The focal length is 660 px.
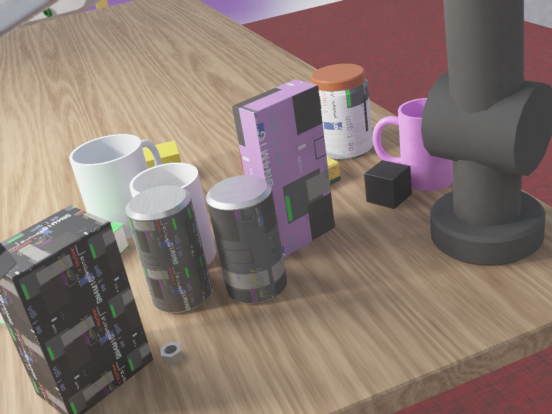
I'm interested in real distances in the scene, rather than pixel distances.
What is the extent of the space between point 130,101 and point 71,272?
828 millimetres

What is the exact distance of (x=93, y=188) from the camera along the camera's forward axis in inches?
31.85

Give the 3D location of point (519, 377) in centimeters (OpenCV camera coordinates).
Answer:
(62.5, 43.7, 168.6)

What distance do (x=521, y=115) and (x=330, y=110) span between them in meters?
0.344

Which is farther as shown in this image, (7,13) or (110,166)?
(110,166)

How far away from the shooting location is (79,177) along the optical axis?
32.05 inches

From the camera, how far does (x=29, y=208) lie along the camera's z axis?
3.152 ft

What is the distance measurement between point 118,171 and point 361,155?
0.351m

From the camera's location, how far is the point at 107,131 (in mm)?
1189

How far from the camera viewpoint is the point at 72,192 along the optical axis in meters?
0.989

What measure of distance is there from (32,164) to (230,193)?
0.590 metres

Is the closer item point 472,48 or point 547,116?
point 472,48

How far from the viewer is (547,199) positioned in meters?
2.400

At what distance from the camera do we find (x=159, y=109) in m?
1.252

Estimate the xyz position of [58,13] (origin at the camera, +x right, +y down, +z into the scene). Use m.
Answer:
(-0.099, -0.088, 0.301)

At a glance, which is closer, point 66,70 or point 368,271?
point 368,271

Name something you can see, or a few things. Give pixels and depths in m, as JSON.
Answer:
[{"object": "can", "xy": [170, 248], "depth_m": 0.649}, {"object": "cube", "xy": [388, 184], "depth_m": 0.798}, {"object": "box", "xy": [289, 158], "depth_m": 0.711}, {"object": "mug", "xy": [111, 176], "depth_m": 0.801}]

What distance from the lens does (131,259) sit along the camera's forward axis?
2.618ft
